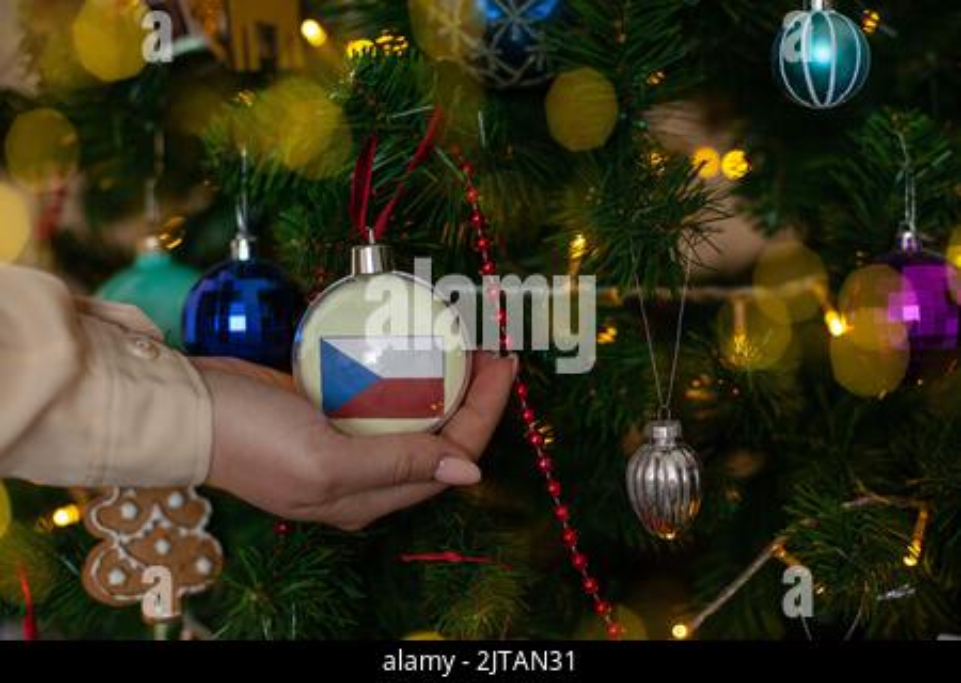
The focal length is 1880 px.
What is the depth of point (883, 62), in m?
1.148
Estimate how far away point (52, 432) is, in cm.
82.1
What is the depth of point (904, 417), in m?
1.058
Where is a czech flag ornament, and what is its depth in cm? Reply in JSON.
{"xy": [383, 351], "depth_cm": 85.7}
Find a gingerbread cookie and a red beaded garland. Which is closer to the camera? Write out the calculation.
Gingerbread cookie: at (150, 549), depth ≈ 100.5 cm
Red beaded garland: at (528, 410), depth ≈ 91.3 cm
Depths: 91.3 < 100.5
Closer: red beaded garland
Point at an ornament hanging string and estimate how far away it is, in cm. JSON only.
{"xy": [650, 340], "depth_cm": 95.7}
